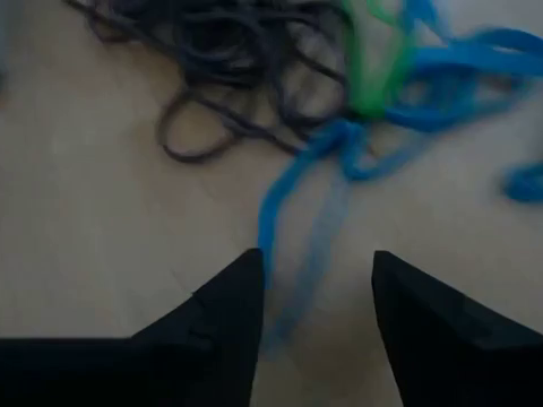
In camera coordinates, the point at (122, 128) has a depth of 14.3 centimetres.
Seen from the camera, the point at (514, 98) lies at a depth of 13.2 centimetres.
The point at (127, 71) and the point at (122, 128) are 2.8 centimetres apart.
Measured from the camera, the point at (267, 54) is 14.3 centimetres away.
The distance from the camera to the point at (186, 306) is 7.1 centimetres.
